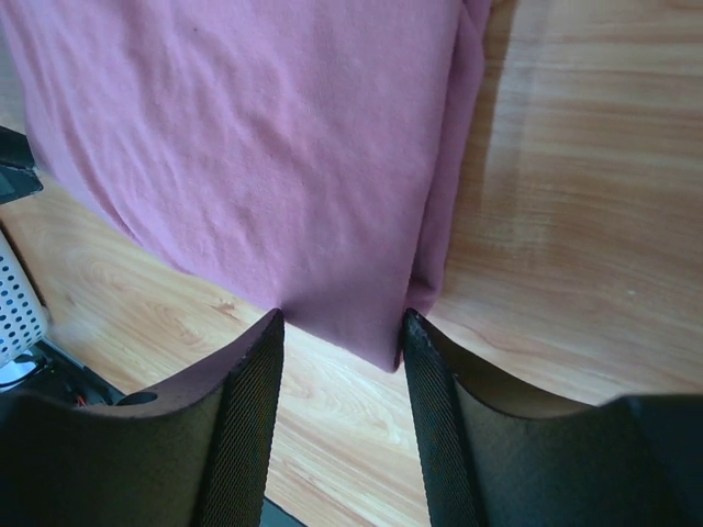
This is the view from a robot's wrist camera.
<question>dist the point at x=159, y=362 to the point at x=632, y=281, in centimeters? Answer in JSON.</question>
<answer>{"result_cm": 34.6}</answer>
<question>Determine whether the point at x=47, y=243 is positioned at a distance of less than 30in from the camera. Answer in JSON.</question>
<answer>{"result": true}</answer>
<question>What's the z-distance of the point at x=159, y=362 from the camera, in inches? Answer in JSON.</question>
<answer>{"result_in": 14.0}</answer>
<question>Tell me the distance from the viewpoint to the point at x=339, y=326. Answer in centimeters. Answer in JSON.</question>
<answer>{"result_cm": 15.3}</answer>
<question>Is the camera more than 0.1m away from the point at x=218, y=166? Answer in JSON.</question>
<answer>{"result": true}</answer>
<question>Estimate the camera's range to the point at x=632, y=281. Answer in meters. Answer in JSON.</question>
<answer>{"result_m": 0.118}</answer>
